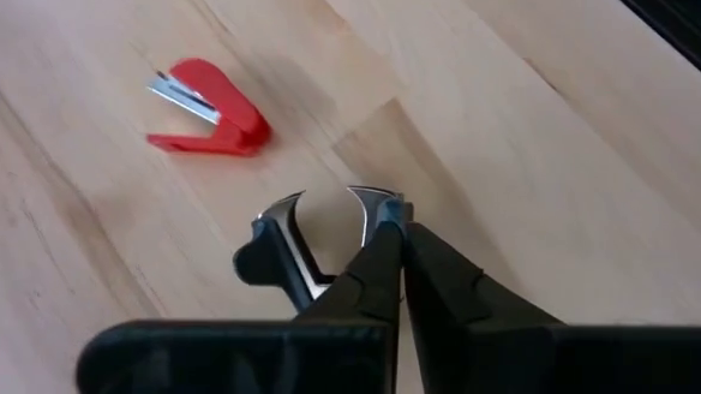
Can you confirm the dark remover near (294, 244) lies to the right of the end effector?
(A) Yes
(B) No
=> (B)
